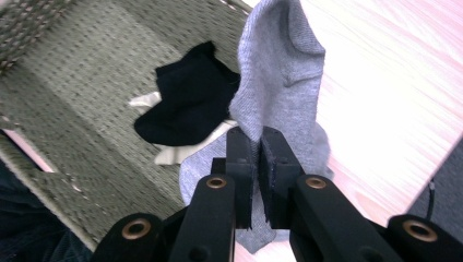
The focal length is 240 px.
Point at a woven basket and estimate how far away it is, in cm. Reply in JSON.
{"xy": [49, 49], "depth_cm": 36.6}
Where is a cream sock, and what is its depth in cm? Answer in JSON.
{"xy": [171, 152], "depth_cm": 30.9}
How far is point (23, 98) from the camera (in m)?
0.36
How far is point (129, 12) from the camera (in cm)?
36.6
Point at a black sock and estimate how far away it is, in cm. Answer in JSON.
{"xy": [186, 98], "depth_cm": 29.6}
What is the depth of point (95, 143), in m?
0.34
